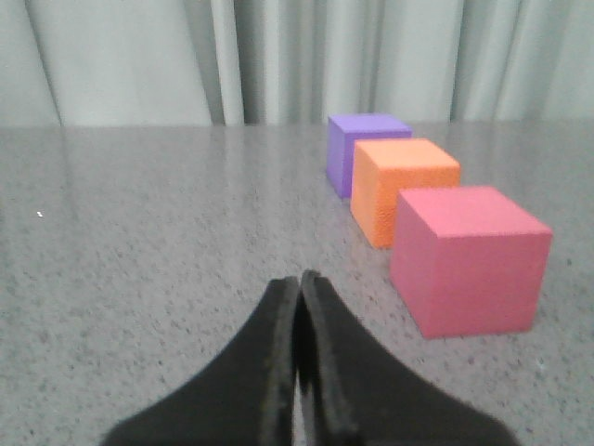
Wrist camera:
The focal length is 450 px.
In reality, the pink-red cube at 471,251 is 3.3 in wide.
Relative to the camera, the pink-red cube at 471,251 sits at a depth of 8.8 in.
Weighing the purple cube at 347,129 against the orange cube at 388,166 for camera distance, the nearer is the orange cube.
